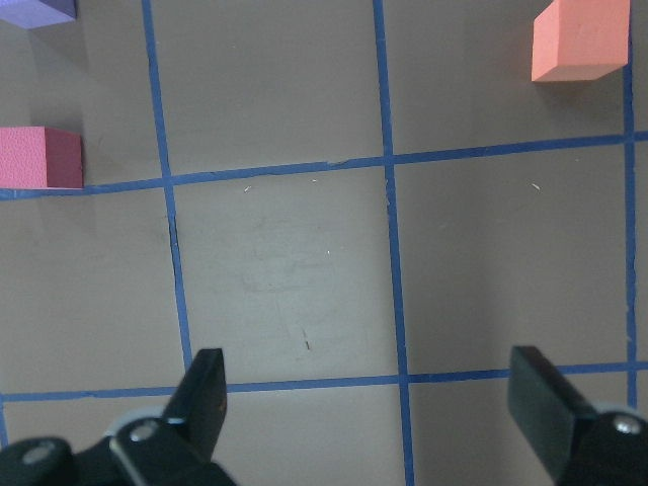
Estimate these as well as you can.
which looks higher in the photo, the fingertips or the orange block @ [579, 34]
The orange block @ [579, 34]

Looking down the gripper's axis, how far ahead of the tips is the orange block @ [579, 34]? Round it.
About 29 centimeters

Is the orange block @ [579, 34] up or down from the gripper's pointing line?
Up

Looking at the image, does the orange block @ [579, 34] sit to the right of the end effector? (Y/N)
Y

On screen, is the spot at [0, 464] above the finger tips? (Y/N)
N

